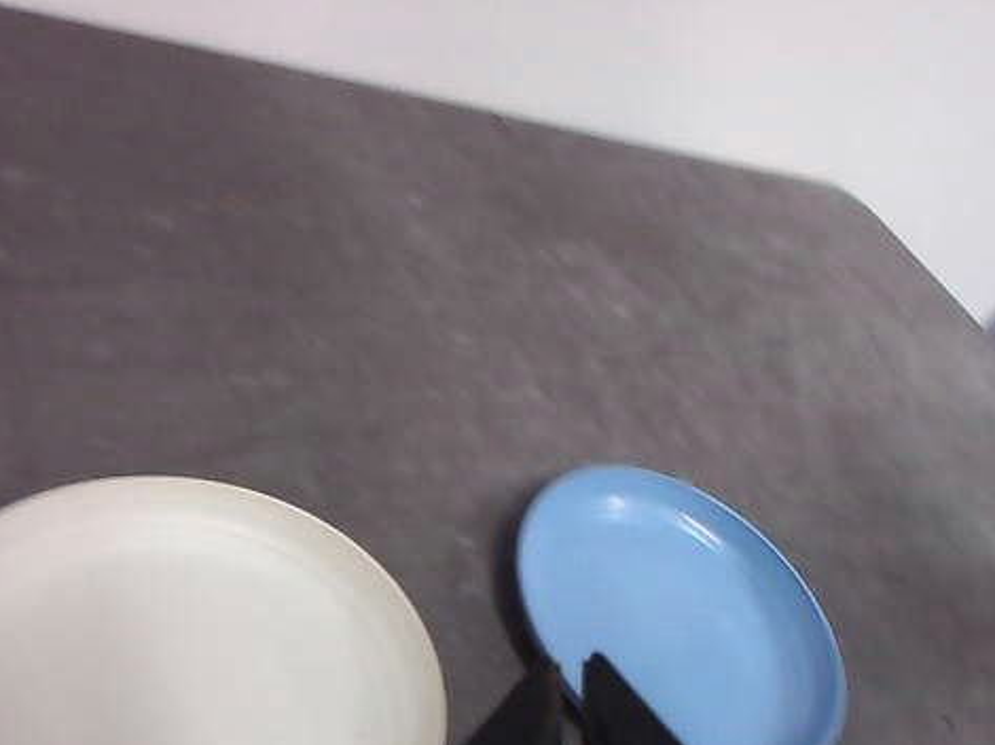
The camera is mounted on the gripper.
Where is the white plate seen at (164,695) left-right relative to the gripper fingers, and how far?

Left by 0.162 meters

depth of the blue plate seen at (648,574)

0.552 meters

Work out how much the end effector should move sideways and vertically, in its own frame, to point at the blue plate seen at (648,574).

Right by 0.043 meters and down by 0.187 meters

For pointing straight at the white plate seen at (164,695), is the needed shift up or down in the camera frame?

Down

